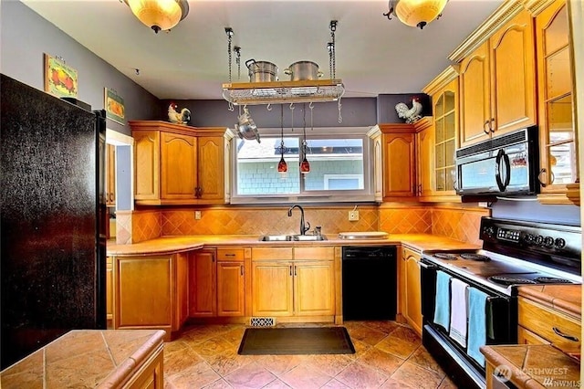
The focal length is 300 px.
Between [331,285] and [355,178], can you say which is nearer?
[331,285]

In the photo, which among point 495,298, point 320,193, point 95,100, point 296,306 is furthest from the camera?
point 320,193

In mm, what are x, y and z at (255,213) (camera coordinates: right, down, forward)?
(-455, 236, 3816)

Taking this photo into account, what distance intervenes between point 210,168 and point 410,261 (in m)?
2.37

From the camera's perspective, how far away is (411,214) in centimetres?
372

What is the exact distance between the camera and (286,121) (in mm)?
3836

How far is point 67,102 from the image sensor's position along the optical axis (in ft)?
3.69

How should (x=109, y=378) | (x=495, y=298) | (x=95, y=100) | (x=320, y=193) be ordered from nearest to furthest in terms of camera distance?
1. (x=109, y=378)
2. (x=495, y=298)
3. (x=95, y=100)
4. (x=320, y=193)

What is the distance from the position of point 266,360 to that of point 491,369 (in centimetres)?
185

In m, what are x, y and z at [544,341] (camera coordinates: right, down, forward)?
(1.19, 0.69, 1.43)

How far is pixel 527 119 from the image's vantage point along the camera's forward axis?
1720 mm

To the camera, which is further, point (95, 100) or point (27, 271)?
point (95, 100)

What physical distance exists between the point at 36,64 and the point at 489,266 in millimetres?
3335

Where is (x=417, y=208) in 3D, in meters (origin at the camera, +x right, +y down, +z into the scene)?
(1.55, 0.17, 3.73)

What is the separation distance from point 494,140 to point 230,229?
2.89 meters

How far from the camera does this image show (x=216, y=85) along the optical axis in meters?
3.34

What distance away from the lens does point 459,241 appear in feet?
9.89

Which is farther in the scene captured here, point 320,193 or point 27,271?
point 320,193

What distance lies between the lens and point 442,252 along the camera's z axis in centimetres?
257

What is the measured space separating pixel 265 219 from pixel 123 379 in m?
2.98

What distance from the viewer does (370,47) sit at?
255 centimetres

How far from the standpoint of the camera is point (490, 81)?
2055 mm

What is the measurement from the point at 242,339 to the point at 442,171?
2.49 metres
